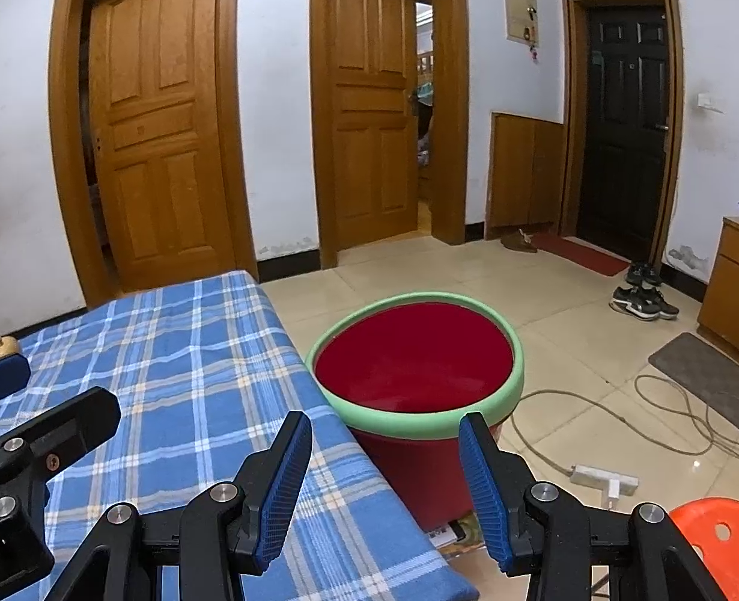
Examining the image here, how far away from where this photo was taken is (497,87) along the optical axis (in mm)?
1976

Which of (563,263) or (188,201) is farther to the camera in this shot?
(563,263)

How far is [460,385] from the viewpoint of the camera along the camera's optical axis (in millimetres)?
492

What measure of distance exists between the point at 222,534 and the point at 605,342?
5.107ft

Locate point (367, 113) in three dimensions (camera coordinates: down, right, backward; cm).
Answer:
(-113.3, -2.4, -205.3)

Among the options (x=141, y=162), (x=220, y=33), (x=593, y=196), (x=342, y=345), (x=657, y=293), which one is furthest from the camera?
(x=593, y=196)

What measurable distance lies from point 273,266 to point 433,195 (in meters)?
1.195

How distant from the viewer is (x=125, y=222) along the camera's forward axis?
1.752 m

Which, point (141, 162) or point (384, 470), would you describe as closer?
point (384, 470)

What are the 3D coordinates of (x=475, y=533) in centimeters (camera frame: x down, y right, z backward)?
(31.3, 14.1, -41.5)

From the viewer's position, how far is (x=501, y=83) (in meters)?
1.971

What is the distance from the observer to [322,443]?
26.2 cm

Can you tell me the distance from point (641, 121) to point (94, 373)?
284.7cm

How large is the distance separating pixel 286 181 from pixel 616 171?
217.5 cm

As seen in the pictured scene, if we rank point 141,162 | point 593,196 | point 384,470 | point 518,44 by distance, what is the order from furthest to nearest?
point 593,196
point 518,44
point 141,162
point 384,470

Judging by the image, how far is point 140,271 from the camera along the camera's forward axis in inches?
74.12

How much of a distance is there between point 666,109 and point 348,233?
2.266m

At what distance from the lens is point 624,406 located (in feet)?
3.075

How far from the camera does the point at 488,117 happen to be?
2.046 m

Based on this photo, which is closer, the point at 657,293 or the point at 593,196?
the point at 657,293

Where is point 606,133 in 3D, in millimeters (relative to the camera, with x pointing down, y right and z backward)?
(-1228, 1662, -2067)

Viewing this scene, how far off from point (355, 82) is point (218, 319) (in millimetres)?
1964

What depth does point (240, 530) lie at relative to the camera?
6.4cm
